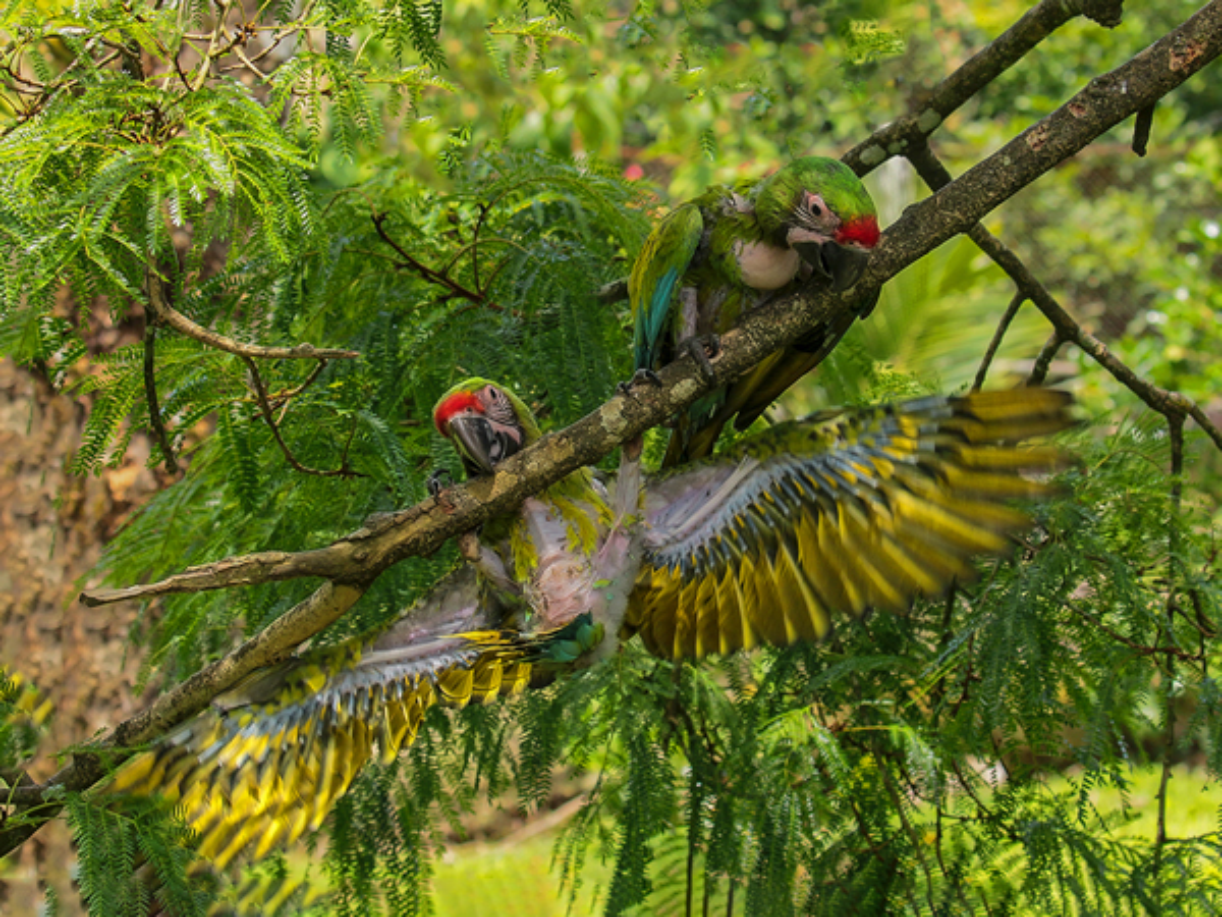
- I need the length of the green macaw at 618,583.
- Roughly 3.2 ft
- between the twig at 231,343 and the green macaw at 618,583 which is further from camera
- The green macaw
